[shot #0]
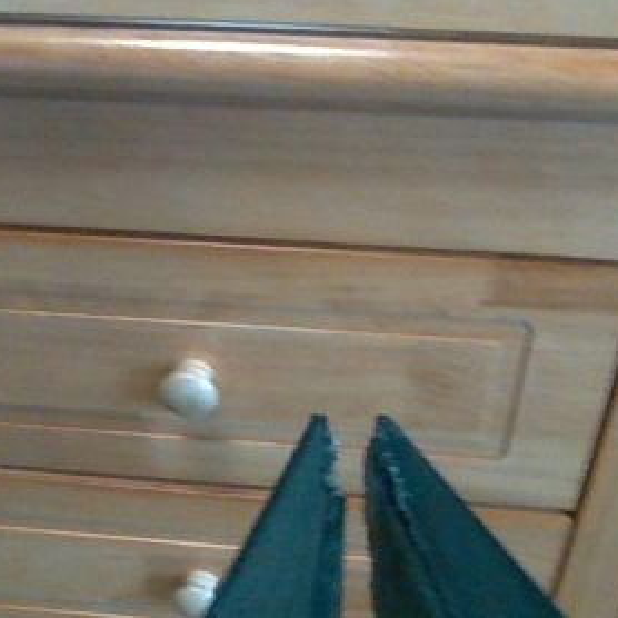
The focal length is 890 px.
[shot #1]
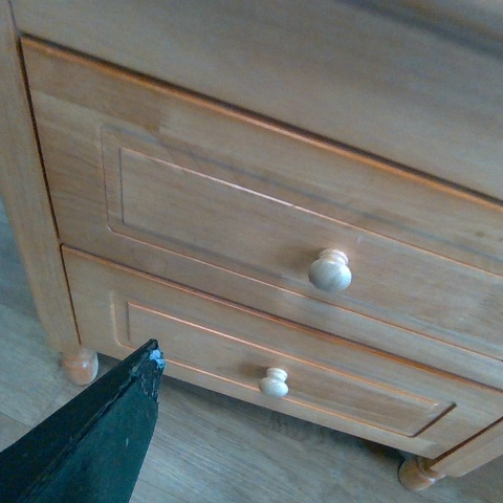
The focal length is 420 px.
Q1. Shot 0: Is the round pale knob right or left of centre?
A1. Left

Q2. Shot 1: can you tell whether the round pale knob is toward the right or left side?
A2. Right

